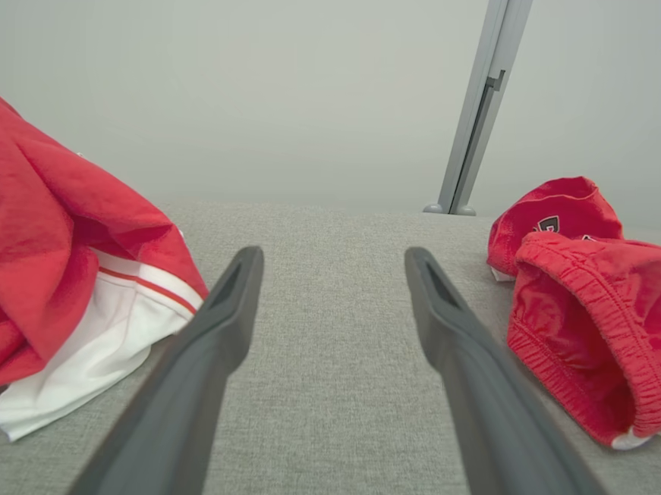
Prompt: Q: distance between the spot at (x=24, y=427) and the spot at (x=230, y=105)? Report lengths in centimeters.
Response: 56.5 cm

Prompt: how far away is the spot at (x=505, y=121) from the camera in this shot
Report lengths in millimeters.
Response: 651 mm

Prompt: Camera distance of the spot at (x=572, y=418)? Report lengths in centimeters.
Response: 21.2 cm

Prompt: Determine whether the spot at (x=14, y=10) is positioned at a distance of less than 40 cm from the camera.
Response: no

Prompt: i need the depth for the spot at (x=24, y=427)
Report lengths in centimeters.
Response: 18.8 cm

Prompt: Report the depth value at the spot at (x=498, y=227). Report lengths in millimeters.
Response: 299 mm

